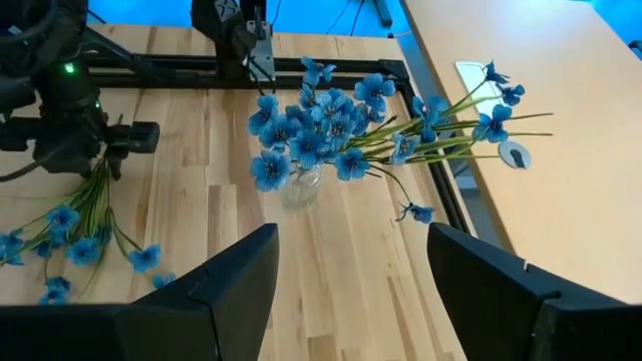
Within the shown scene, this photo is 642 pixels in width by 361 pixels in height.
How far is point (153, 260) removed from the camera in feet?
1.500

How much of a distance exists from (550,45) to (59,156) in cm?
120.7

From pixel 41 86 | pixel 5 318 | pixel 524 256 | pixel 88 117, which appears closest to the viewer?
pixel 5 318

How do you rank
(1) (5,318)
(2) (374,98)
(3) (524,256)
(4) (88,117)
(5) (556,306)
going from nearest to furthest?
(1) (5,318) → (5) (556,306) → (2) (374,98) → (4) (88,117) → (3) (524,256)

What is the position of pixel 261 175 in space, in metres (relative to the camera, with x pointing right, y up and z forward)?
(-0.061, 0.005, 0.302)

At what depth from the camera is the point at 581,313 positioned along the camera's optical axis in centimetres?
5.0

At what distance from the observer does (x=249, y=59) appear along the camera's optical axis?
2.141 ft

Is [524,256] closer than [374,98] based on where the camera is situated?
No

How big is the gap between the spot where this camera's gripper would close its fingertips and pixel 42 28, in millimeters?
388

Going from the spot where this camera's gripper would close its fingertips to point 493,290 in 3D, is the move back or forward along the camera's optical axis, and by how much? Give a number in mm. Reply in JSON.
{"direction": "back", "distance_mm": 38}

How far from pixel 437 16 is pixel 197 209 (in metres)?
0.864

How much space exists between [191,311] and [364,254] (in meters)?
0.487

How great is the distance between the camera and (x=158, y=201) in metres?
0.509

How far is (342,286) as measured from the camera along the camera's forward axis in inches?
19.31

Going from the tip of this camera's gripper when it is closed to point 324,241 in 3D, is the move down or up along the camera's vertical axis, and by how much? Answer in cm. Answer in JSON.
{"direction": "down", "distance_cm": 7.8}

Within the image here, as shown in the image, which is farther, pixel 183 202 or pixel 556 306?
pixel 183 202

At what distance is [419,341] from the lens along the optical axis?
1.535 ft

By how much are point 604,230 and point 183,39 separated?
954 millimetres

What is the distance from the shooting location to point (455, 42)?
89.3cm

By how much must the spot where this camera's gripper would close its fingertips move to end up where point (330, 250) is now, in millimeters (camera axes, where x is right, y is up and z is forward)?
(-6, -91, 408)

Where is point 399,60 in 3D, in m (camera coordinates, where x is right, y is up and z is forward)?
(0.170, 0.285, 0.770)

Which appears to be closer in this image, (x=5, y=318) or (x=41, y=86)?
(x=5, y=318)

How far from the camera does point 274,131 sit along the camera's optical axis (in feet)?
0.954

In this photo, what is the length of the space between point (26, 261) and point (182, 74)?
39.0 centimetres

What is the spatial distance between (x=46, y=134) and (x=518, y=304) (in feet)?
1.648

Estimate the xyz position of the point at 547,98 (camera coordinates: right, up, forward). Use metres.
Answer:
(0.561, 0.211, 0.827)

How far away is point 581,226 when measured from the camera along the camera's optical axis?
631 millimetres
